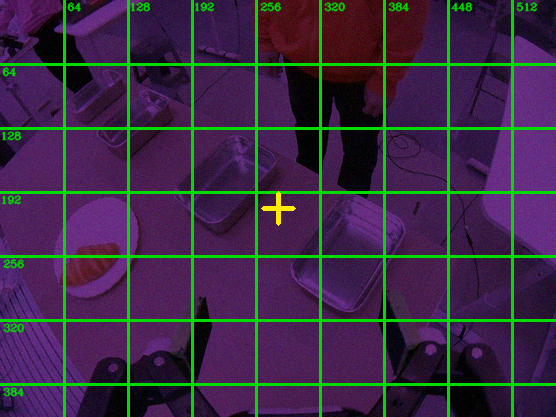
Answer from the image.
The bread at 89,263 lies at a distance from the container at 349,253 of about 0.47 metres.
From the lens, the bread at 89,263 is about 0.51 metres away.
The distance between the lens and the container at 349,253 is 0.52 metres.
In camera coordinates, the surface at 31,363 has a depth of 0.57 metres.
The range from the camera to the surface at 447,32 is 2.48 metres.
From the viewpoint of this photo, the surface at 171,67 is 2.39 metres away.
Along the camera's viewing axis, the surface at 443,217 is 1.49 metres out.
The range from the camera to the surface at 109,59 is 2.64 metres.
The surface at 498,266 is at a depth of 1.30 metres.
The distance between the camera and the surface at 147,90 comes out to 0.73 metres.
